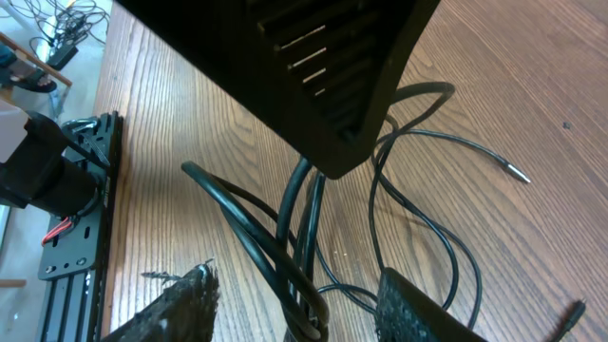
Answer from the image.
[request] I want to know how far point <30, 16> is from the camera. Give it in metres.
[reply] Point <30, 16> sits about 2.464 metres away.
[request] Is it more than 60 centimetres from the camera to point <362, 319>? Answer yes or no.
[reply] No
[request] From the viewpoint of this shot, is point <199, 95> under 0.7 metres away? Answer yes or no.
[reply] Yes
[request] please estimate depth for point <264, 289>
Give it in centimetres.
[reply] Estimated at 33.7 centimetres.
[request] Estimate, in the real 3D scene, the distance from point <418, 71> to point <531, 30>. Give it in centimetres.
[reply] It comes to 18.7 centimetres.
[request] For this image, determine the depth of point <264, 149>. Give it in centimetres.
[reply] That's 43.0 centimetres.
